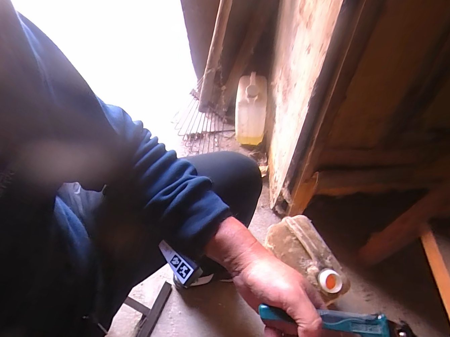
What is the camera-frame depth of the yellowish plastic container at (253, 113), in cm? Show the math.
Opposite edges: (254, 72), (247, 144)
Real size across the line of sight ≈ 31.8 cm
Apparent size = √((254 − 247)² + (144 − 72)²) = 72 px
Focal length ≈ 240 px
Depth = focal length × real size ÷ apparent size = 240 × 31.8 ÷ 72 = 106.0 cm
